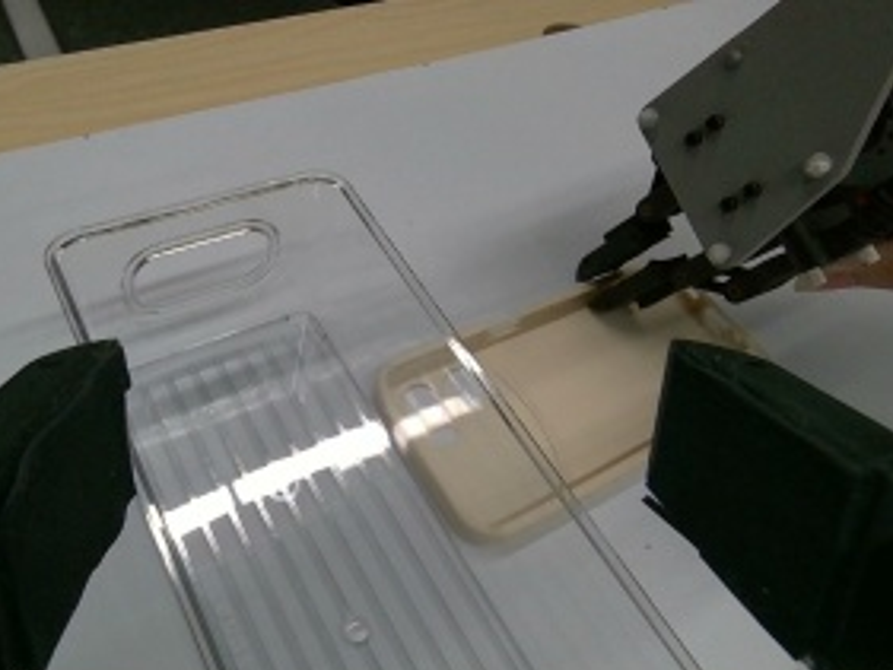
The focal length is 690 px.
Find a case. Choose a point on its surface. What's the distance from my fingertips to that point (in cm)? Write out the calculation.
Where the fingertips would meet: pixel (410, 393), depth ~ 11.2 cm
Case: pixel (408, 643), depth ~ 22.5 cm
Forward = object depth - fingertip depth = 22.5 - 11.2 = 11.3 cm
Right of the fingertips ~ 1.0 cm
Down from the fingertips ~ 8.4 cm
Total distance = sqrt(forward**2 + right**2 + down**2) = sqrt(11.3**2 + 1.0**2 + 8.4**2) = 14.1 cm
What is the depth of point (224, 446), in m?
0.253
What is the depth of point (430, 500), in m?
0.254
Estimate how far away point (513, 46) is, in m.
0.429
